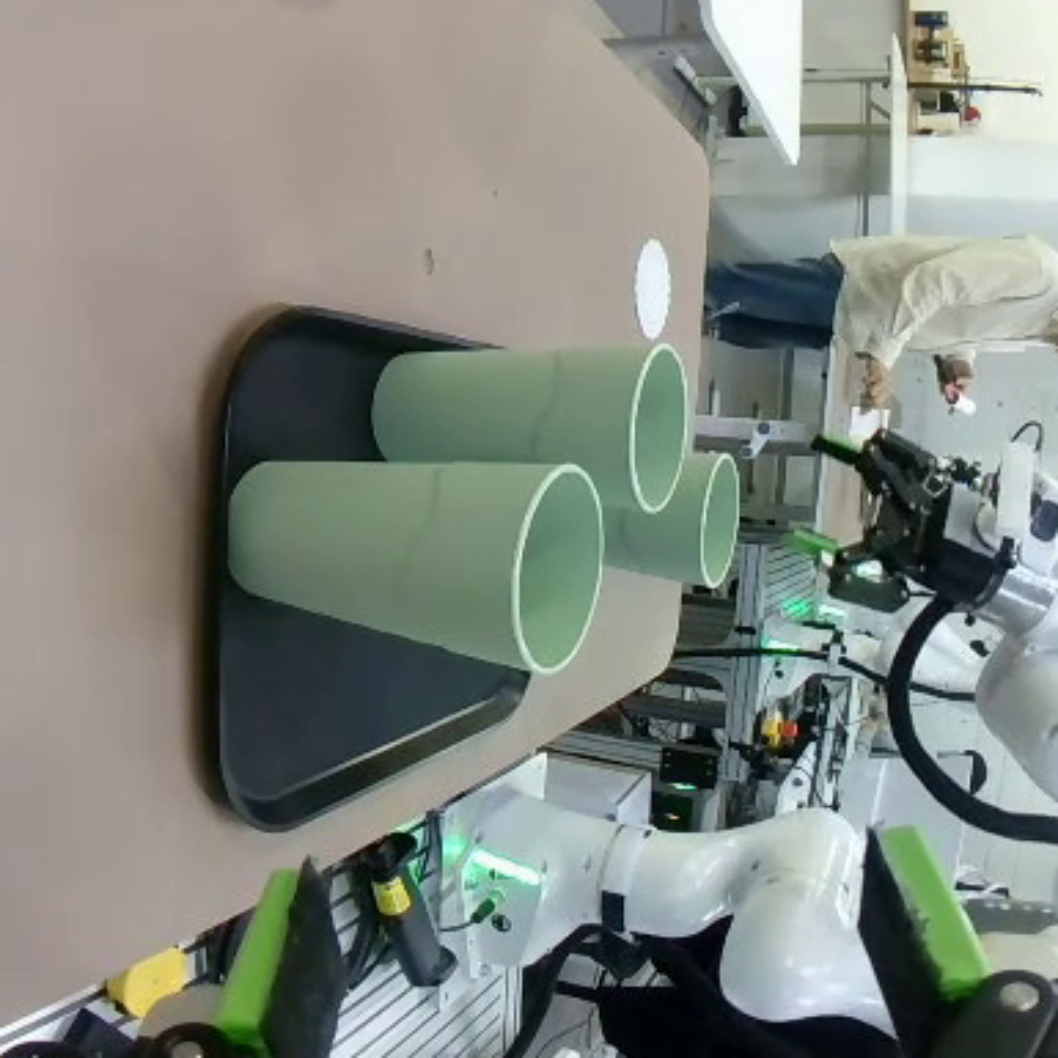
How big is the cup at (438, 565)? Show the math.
Real size ~ 17.0 cm
Opposite edges: (230, 560), (601, 570)
Apparent size = sqrt((601 - 230)**2 + (570 - 560)**2) = 371 px
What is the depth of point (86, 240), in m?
0.346
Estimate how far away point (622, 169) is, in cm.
85.0
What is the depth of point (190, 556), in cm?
42.1
